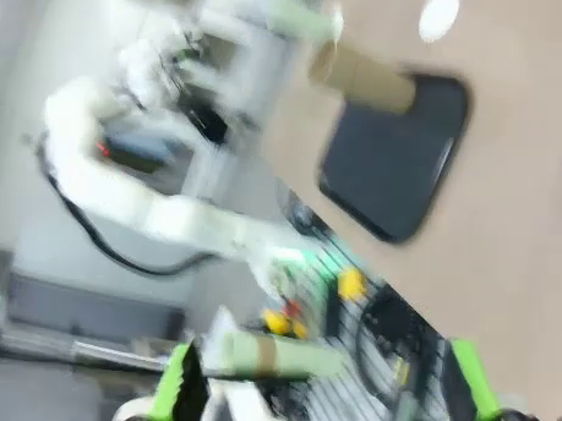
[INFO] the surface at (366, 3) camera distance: 35.7 inches
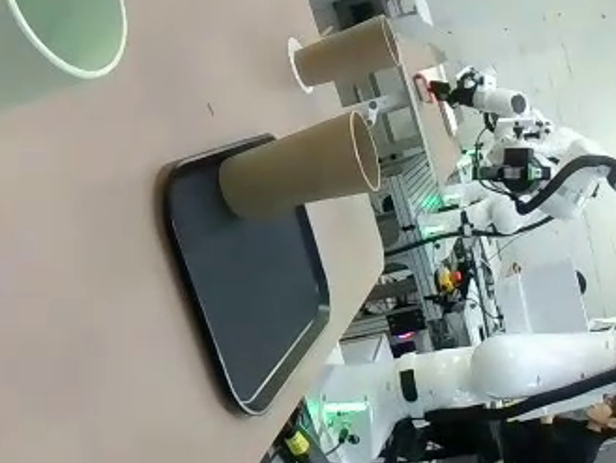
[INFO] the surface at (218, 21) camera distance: 32.1 inches
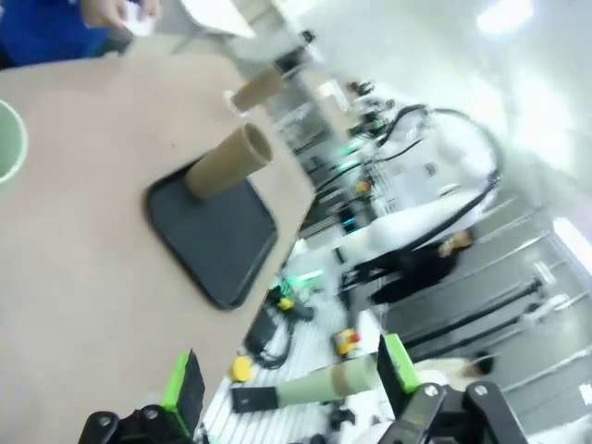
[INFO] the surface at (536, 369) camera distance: 78.8 inches
